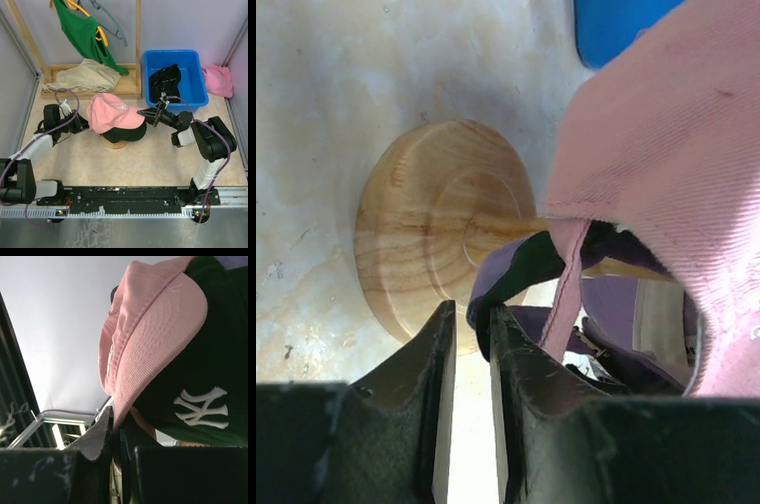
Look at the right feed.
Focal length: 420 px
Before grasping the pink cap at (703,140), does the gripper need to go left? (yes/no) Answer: No
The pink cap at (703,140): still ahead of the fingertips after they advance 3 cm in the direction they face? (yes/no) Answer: No
